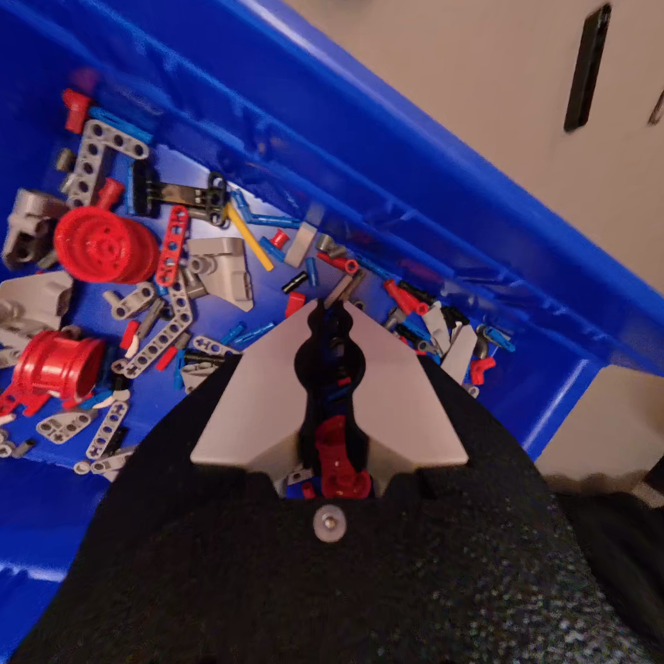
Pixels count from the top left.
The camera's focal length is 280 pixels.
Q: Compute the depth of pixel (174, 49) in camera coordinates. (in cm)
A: 6.3 centimetres.
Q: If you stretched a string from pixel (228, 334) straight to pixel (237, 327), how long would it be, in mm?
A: 7 millimetres.
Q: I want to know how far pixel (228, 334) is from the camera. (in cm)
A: 15.0 centimetres.
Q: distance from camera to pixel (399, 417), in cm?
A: 7.4 centimetres.
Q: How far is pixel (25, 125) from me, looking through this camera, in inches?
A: 4.2 inches.
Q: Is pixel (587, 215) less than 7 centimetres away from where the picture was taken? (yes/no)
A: No.
